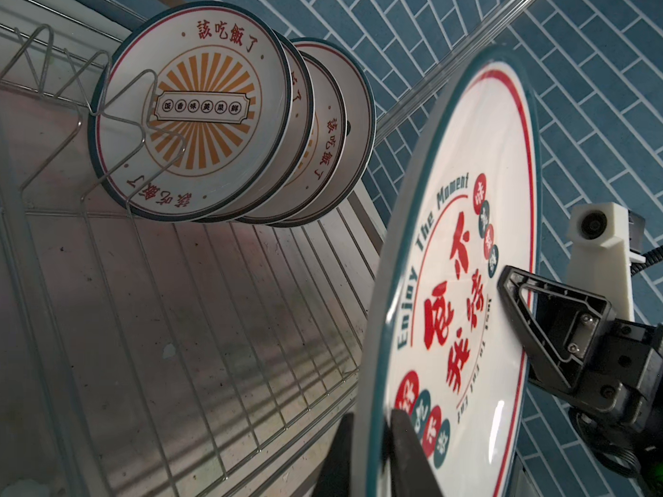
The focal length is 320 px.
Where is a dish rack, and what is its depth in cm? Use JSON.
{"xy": [151, 353], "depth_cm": 23.8}
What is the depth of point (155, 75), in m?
0.27
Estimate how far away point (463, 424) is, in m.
0.15
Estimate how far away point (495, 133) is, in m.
0.14
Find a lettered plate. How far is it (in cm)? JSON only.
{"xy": [213, 106], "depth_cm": 27.6}
